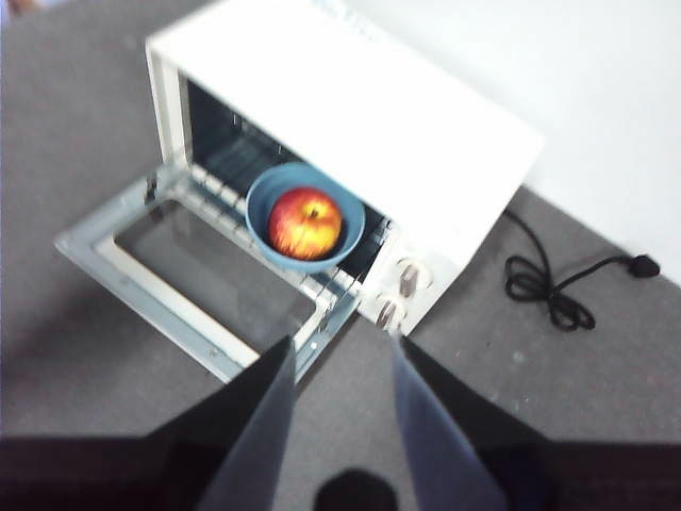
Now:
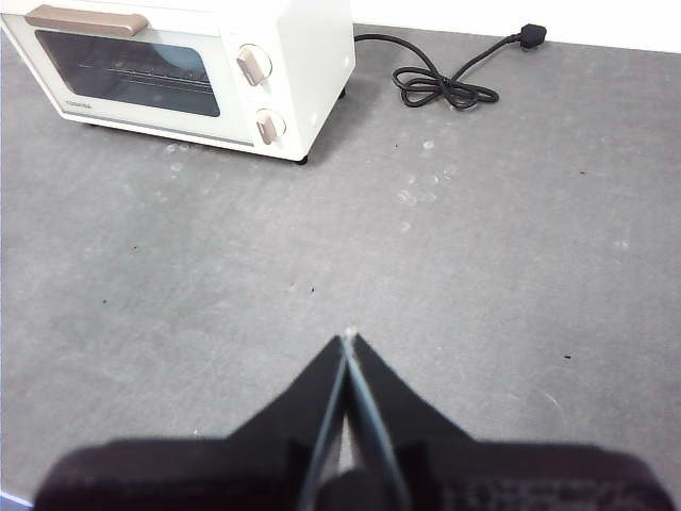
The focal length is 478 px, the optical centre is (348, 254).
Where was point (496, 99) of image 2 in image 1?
[592, 326]
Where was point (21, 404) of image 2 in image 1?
out of view
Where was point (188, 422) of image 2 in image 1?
out of view
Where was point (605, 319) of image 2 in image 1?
out of view
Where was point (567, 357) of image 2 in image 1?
out of view
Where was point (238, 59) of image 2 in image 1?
[403, 272]
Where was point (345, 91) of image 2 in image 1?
hidden
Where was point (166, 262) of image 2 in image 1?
hidden
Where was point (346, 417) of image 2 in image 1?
on the gripper
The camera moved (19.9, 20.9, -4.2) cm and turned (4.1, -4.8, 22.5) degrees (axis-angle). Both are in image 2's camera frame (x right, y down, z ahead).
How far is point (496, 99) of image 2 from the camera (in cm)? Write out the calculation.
Match in image 1: (592, 326)
Lens distortion: small
With the camera's turn undone = (592, 326) rotated by (-4.1, 4.8, -22.5) degrees = (662, 252)
Shift in x = 662 − 496 = 166 px
Pixels from centre = 662 − 348 = 314 px
Depth = (focal length × move right − pixels from centre × move ahead) ÷ shift = (478 × 19.9 − 314 × (-4.2)) ÷ 166 = (9512.2 − (-1318.8)) ÷ 166 = 10831 ÷ 166 = 65.2 cm
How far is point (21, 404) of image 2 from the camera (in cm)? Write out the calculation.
Match in image 1: out of view, so can't triangulate
Estimated depth ≈ 44.0 cm
